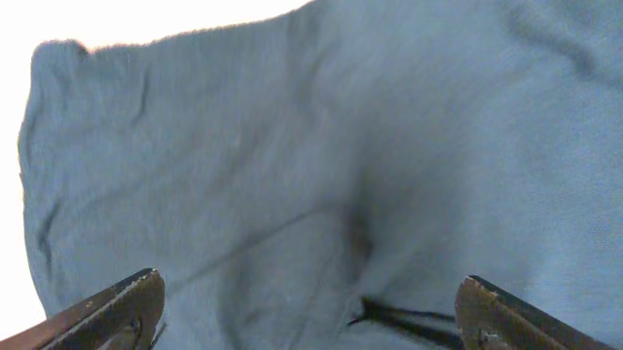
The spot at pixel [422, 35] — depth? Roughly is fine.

19 centimetres

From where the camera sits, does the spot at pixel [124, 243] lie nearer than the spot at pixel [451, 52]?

no

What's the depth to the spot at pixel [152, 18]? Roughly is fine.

23 centimetres

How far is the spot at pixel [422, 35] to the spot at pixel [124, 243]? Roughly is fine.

25 centimetres

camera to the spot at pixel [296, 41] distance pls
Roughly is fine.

21 centimetres

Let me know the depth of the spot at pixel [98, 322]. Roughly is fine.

7 centimetres

